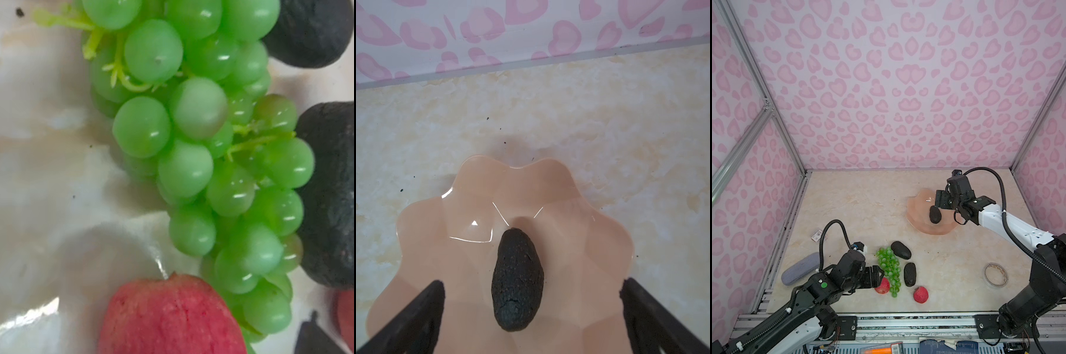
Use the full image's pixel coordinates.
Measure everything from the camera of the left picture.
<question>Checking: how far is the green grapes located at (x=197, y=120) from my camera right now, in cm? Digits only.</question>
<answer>11.4</answer>
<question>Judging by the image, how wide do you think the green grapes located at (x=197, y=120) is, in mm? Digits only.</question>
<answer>18</answer>
